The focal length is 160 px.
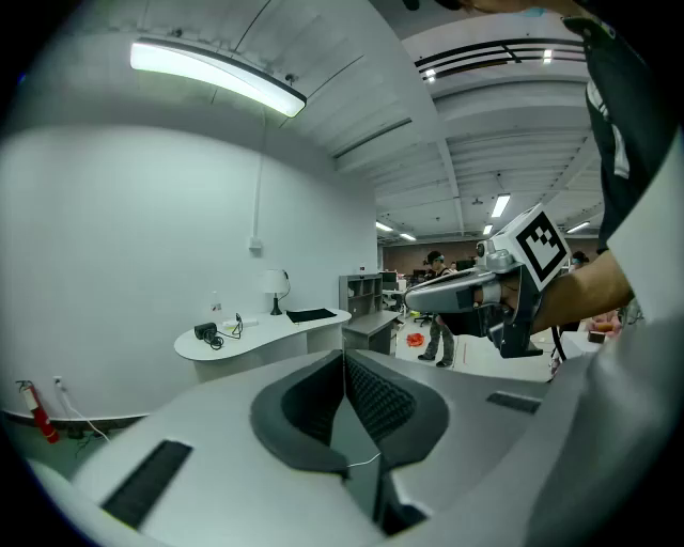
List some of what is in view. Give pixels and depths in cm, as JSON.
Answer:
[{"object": "distant hair dryer", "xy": [205, 331], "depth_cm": 67.9}]

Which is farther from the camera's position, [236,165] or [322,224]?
[322,224]

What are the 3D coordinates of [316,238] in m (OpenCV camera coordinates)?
(-0.273, -0.370, 1.663)

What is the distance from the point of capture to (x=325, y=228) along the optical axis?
175.4 cm

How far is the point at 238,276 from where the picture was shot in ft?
3.612

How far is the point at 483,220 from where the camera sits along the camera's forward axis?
3.661 metres

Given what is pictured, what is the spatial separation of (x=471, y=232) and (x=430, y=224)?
1435 mm

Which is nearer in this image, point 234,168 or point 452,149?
point 234,168

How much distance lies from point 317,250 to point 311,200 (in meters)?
0.540

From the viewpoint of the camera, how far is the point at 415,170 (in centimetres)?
204.5

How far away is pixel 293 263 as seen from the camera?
4.794ft

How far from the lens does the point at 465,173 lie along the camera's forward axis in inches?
72.67

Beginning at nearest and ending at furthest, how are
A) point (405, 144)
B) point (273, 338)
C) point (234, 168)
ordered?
point (273, 338), point (234, 168), point (405, 144)

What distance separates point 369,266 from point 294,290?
4.254ft

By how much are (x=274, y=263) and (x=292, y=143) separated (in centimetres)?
127.3

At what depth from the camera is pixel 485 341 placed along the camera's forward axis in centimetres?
229.4

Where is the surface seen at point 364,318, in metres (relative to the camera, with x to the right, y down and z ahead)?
(0.298, 0.609, 2.115)

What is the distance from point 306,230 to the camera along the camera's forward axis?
5.107 feet
